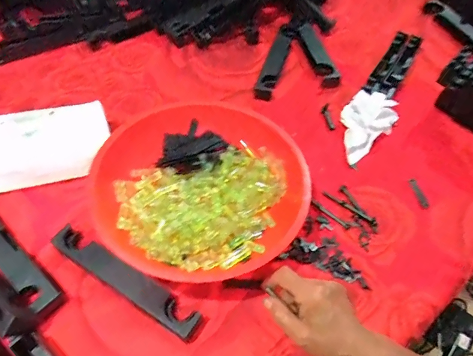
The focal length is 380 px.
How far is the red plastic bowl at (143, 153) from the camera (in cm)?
46.3
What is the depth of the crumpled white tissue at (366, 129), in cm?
55.4
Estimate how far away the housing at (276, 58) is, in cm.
66.7
